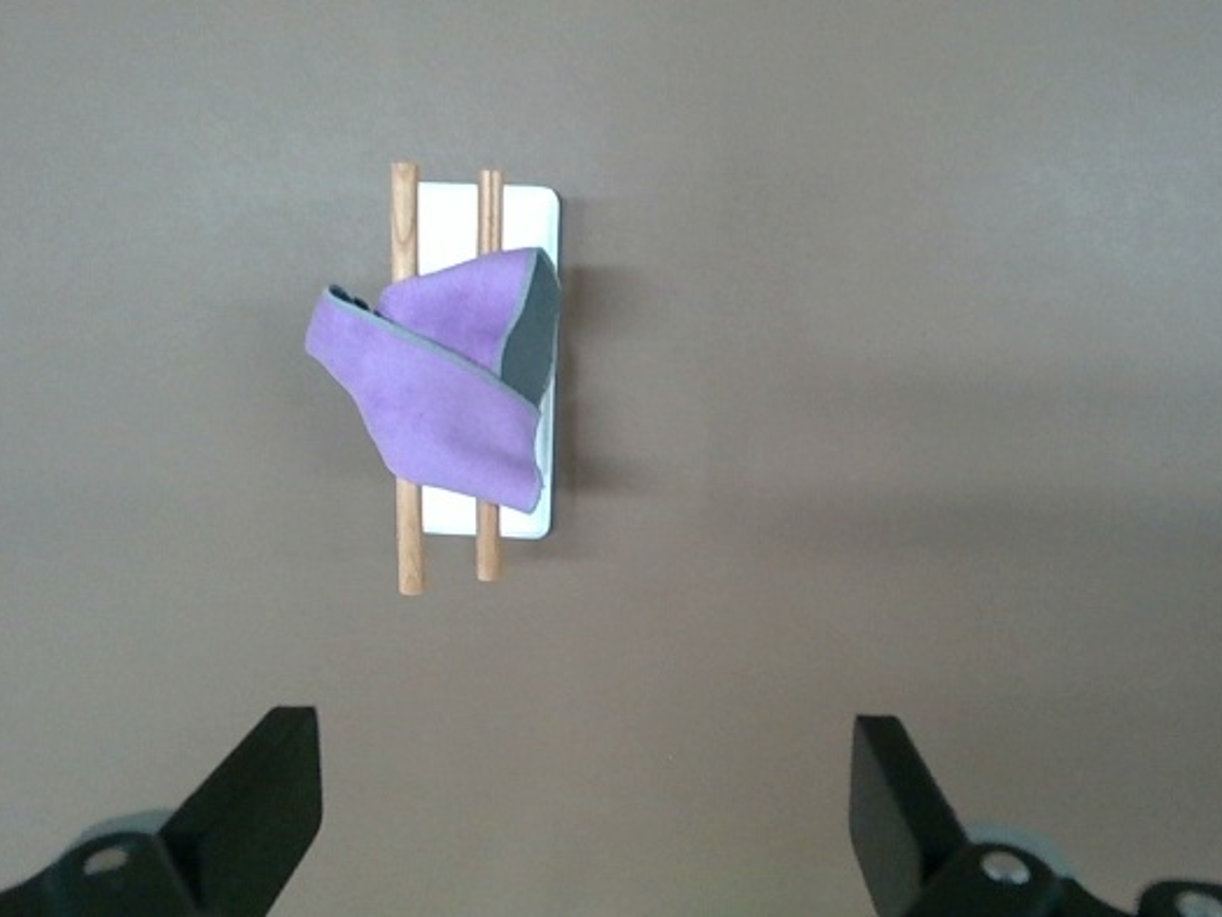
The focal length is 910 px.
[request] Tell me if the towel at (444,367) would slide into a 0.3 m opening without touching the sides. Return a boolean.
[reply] true
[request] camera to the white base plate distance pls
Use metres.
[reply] 0.604 m
